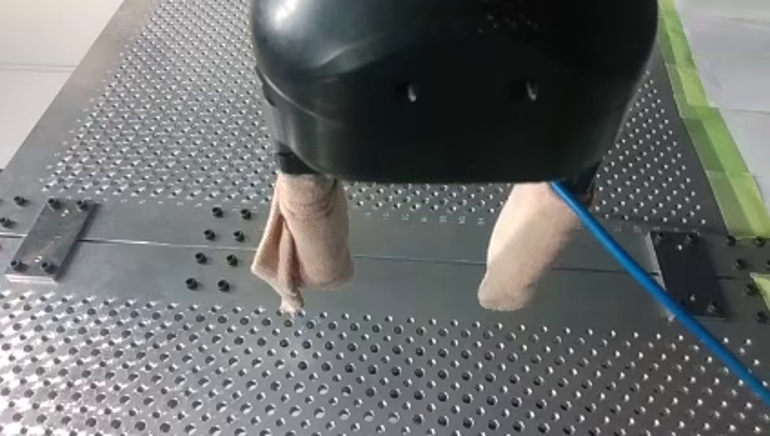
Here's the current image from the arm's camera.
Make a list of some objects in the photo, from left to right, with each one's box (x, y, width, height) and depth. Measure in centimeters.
metal connecting plate: [5, 198, 89, 85], 53.6 cm
metal connecting plate: [648, 233, 80, 85], 53.9 cm
green tape: [657, 0, 113, 238], 60.1 cm

